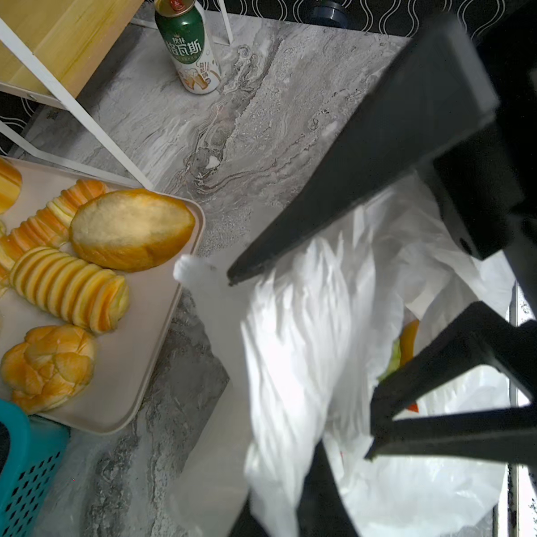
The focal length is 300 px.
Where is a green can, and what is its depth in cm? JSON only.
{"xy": [198, 64], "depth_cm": 43.0}
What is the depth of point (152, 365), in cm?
33.8
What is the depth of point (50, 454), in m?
0.291
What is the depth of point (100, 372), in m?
0.343
